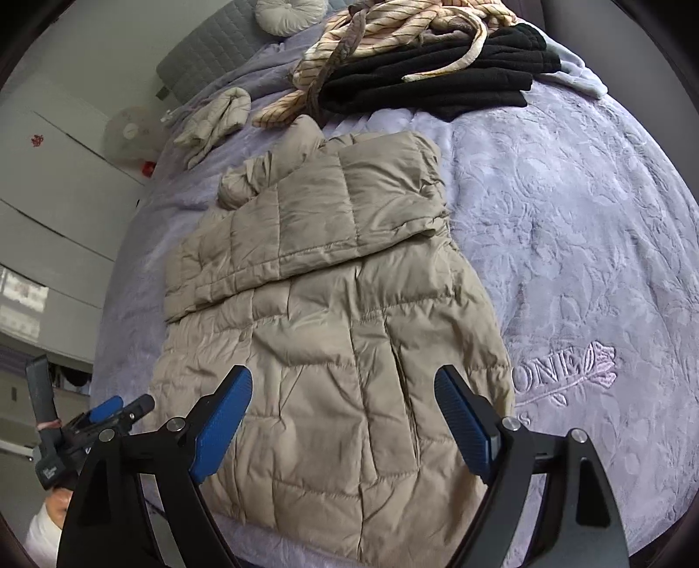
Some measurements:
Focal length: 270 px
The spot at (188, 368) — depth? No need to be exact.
Estimated at 34 centimeters.

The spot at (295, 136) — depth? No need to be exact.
Estimated at 33 centimeters.

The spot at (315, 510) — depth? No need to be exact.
Estimated at 18 centimeters.

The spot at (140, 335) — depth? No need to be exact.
Estimated at 51 centimeters.

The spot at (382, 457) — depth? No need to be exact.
Estimated at 18 centimeters.

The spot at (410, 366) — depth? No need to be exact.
Estimated at 22 centimeters.

